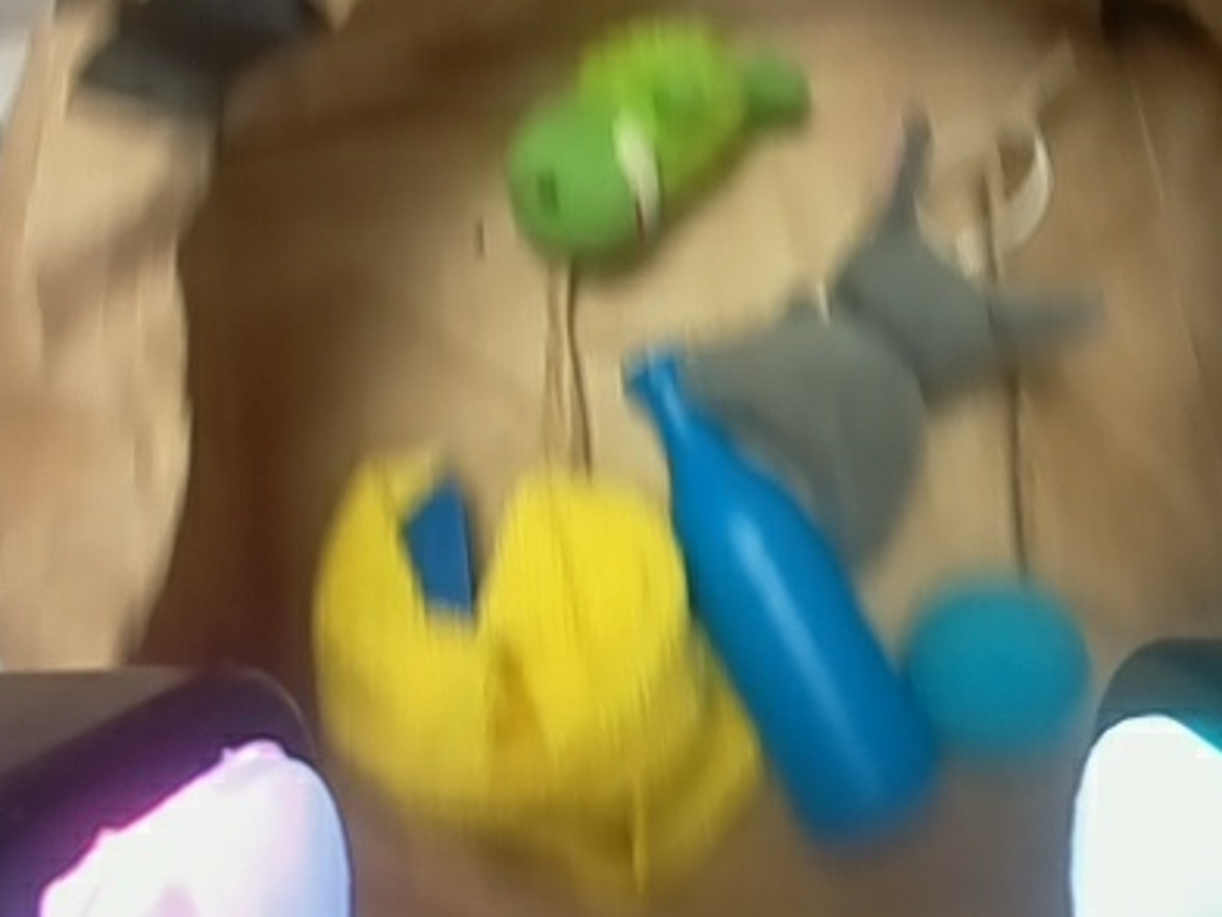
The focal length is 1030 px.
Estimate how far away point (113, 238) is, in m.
0.154
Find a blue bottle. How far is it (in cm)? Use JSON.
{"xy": [824, 693], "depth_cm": 21.3}
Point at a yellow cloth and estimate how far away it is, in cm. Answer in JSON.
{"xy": [568, 725], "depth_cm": 19.8}
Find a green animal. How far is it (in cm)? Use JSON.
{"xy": [609, 157], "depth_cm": 22.1}
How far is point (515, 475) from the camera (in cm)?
24.8
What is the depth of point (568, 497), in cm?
22.1
